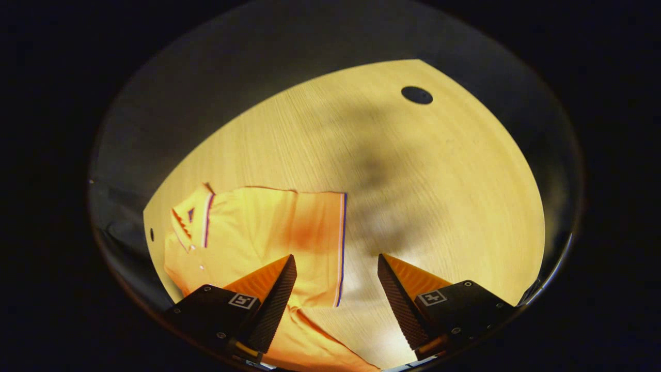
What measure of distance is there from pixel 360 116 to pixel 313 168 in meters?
0.109

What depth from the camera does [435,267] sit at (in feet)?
0.491

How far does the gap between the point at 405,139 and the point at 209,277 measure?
0.390 metres

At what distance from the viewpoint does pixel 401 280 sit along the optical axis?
0.297 feet

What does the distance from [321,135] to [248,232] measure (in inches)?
7.05

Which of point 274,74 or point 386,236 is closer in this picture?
point 386,236

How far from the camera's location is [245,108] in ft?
0.863

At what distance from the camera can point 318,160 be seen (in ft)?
0.673

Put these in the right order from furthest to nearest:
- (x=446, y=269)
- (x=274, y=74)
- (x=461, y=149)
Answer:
1. (x=274, y=74)
2. (x=461, y=149)
3. (x=446, y=269)

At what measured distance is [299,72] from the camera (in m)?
0.223

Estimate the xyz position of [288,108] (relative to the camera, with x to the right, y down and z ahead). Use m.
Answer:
(-0.073, -0.158, 0.241)

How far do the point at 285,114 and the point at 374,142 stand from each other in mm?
155

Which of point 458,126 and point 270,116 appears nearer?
point 458,126

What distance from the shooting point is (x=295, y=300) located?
154 mm

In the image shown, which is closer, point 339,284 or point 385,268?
point 385,268

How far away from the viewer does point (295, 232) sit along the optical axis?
0.610 ft

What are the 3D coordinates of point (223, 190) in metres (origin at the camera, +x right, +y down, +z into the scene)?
(-0.179, 0.001, 0.229)

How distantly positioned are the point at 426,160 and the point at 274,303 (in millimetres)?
226

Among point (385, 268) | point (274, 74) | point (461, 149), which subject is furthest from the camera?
point (274, 74)

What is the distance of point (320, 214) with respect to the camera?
188 millimetres

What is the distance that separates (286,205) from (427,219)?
0.560 ft

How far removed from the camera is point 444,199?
166mm

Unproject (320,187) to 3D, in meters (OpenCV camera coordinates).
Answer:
(-0.012, -0.004, 0.196)
